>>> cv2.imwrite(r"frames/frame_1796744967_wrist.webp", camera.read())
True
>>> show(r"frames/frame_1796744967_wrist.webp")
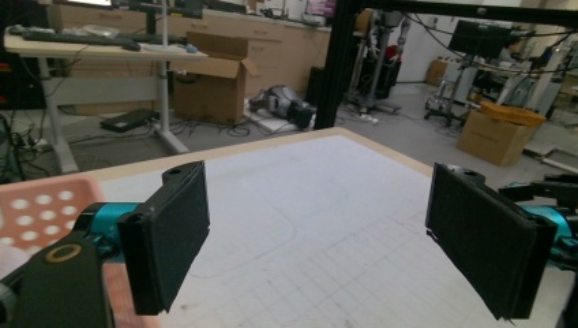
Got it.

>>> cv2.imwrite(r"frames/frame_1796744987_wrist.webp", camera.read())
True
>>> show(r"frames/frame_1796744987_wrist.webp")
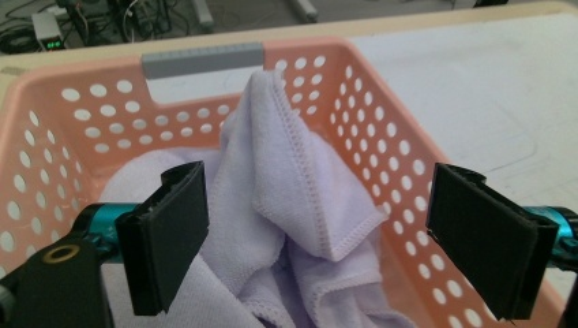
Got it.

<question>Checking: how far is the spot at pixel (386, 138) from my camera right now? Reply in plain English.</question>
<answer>19.4 cm from the camera.</answer>
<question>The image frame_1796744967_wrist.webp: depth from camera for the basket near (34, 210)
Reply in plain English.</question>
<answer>Looks like 24.1 cm.</answer>
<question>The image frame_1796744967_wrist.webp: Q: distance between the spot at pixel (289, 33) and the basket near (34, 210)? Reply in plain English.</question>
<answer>Looks like 299.4 cm.</answer>
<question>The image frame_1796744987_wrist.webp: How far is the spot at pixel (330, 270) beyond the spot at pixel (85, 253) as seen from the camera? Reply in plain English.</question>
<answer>It's 10.7 cm deeper.</answer>
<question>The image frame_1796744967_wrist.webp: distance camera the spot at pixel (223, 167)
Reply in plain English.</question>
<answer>Looks like 48.9 cm.</answer>
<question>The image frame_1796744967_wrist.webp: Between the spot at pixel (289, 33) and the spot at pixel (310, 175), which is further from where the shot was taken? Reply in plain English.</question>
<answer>That's the spot at pixel (289, 33).</answer>
